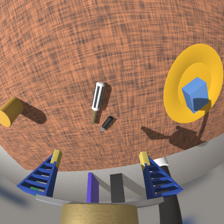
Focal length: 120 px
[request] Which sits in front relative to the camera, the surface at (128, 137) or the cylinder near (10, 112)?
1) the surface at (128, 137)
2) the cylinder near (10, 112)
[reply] 2
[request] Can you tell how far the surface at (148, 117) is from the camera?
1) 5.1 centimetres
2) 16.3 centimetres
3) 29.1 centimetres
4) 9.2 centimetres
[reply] 3
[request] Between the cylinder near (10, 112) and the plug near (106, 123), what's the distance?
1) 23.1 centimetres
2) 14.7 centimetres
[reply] 1
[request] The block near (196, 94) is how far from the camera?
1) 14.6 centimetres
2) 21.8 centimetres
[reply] 2
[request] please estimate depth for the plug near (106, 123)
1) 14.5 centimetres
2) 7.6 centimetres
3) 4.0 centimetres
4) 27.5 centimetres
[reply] 4
